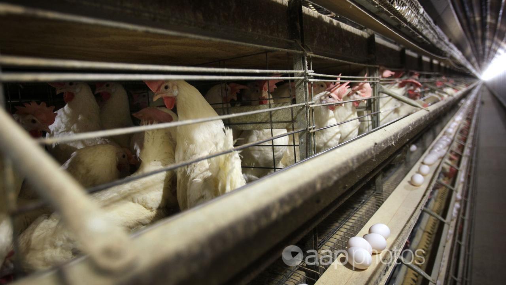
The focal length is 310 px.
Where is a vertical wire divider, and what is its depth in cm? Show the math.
Pixel: (270, 113)
Endpoints: (266, 51), (274, 171)
Size in pixels = sqrt((274 - 266)^2 + (171 - 51)^2) = 120 px
Actual size: about 41.5 cm
Depth = focal length * actual size / size in pixels = 310 * 41.5 / 120 = 107.2 cm
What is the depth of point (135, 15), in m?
0.55
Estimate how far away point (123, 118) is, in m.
1.28
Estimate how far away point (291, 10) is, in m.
0.88
